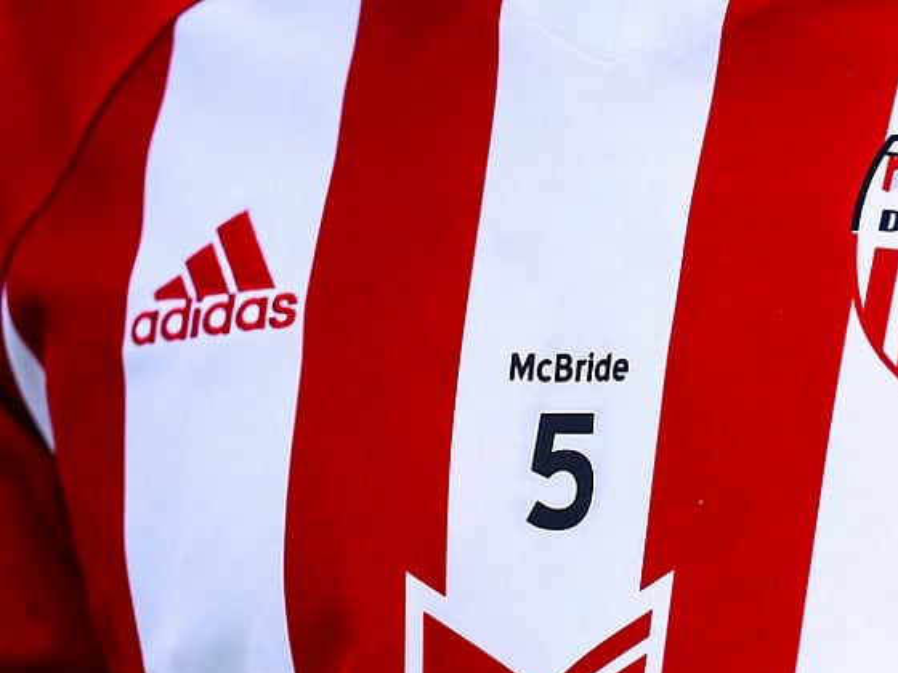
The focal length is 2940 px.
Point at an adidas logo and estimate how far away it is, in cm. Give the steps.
Position in the image: (218, 292)
Edge pixels: (130, 334), (268, 268)
Size in the image = sqrt((268 - 130)^2 + (334 - 268)^2) = 153 px
Actual size: about 4.7 cm
Depth = focal length * actual size / size in the image = 2940 * 4.7 / 153 = 90.3 cm
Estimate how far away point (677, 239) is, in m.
0.870
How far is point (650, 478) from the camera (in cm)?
86.5
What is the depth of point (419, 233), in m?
0.891
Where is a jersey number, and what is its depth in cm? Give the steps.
Position in the image: (566, 465)
Edge pixels: (560, 529), (565, 414)
Size in the image = sqrt((565 - 560)^2 + (529 - 414)^2) = 115 px
Actual size: about 3.4 cm
Depth = focal length * actual size / size in the image = 2940 * 3.4 / 115 = 86.9 cm
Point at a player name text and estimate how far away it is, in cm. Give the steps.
Position in the image: (566, 367)
Edge pixels: (509, 367), (627, 369)
Size in the image = sqrt((627 - 509)^2 + (369 - 367)^2) = 118 px
Actual size: about 3.5 cm
Depth = focal length * actual size / size in the image = 2940 * 3.5 / 118 = 87.2 cm
